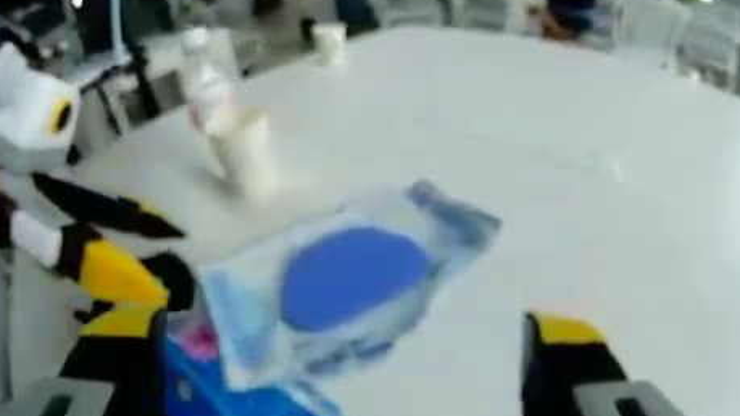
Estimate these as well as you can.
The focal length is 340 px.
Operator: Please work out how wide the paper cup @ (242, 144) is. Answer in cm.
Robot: about 5.6 centimeters
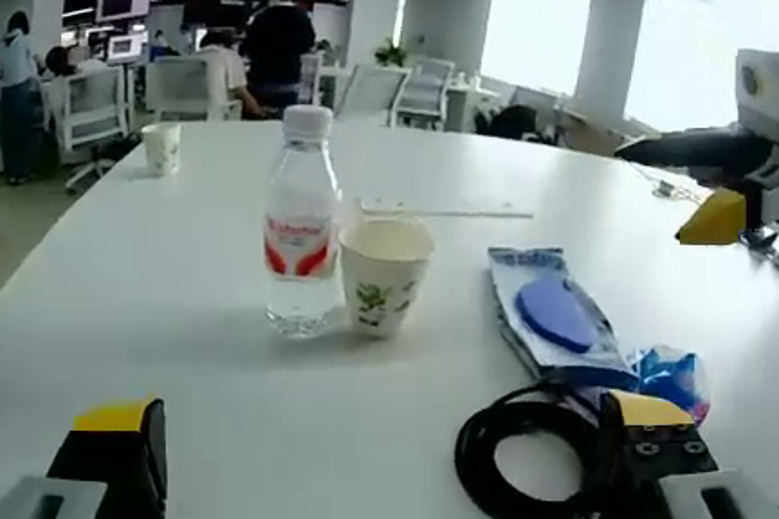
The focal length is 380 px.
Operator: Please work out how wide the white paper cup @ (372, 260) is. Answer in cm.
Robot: about 5.9 centimeters
